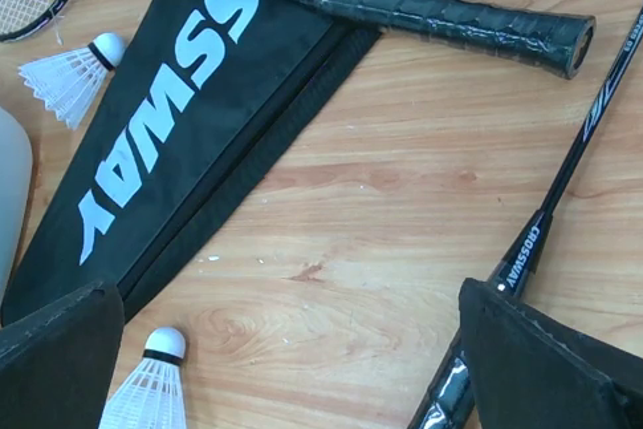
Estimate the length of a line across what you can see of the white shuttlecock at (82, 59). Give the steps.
True size ≈ 7.3 cm
Opposite edges: (44, 102), (106, 33)
Apparent size = sqrt((106 - 44)^2 + (102 - 33)^2) = 93 px
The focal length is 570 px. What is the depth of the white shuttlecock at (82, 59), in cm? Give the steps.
Depth = focal length * true size / apparent size = 570 * 7.3 / 93 = 44.7 cm
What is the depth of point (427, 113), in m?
0.337
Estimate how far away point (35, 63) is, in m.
0.442
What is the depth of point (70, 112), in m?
0.444
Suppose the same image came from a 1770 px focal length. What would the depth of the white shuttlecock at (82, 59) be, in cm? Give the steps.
Depth = focal length * true size / apparent size = 1770 * 7.3 / 93 = 138.9 cm
